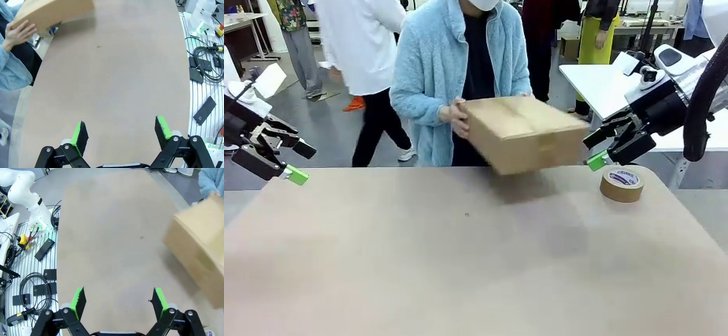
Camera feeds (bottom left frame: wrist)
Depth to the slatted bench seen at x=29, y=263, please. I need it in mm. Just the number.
661
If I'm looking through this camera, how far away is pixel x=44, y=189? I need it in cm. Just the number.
241.4
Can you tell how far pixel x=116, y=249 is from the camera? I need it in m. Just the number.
0.469
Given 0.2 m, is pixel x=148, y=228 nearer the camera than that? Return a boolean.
false
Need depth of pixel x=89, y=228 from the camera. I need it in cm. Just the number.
52.8
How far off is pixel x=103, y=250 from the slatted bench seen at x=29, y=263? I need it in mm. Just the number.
524
